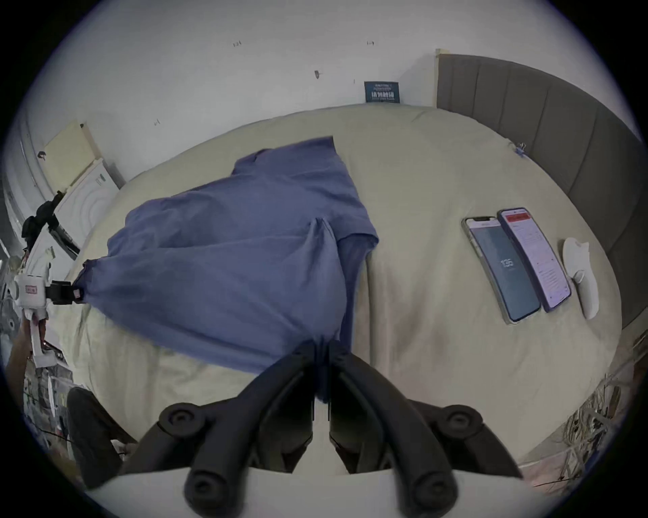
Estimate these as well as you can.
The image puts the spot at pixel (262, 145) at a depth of 45.9 centimeters.
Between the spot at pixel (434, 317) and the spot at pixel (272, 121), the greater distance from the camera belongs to the spot at pixel (272, 121).
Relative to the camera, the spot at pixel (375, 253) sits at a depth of 19.6 centimeters.
